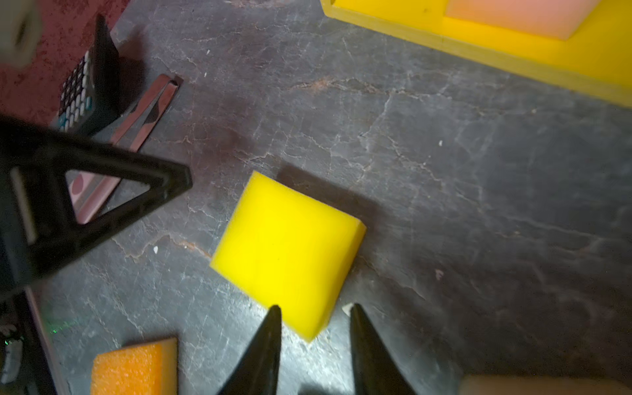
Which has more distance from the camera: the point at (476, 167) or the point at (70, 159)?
point at (476, 167)
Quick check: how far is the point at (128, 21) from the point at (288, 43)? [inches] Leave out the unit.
12.1
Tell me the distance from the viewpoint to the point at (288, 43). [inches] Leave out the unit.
8.6
